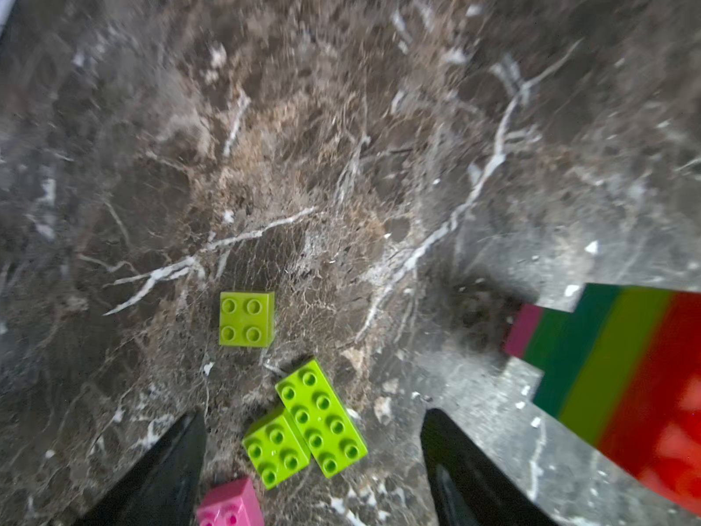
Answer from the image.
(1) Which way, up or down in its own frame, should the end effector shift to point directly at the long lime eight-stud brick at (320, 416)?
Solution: To aim directly at the long lime eight-stud brick at (320, 416), the end effector must shift, in its own frame, down.
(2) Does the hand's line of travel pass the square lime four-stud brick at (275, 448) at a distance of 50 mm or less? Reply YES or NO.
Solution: NO.
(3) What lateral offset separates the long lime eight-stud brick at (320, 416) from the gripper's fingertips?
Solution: I need to move sideways to line up with the long lime eight-stud brick at (320, 416), and the move is 7 mm right.
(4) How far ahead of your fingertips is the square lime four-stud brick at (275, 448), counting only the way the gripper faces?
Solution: The along-axis distance from the fingertips to the square lime four-stud brick at (275, 448) works out to 50 mm.
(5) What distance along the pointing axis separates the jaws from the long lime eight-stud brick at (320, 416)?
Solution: The long lime eight-stud brick at (320, 416) lies ahead of the gripper tips, along the gripper axis, by 63 mm.
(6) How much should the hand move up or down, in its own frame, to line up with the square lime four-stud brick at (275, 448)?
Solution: The gripper's vertical error to the square lime four-stud brick at (275, 448), expressed in its own frame, is 94 mm down.
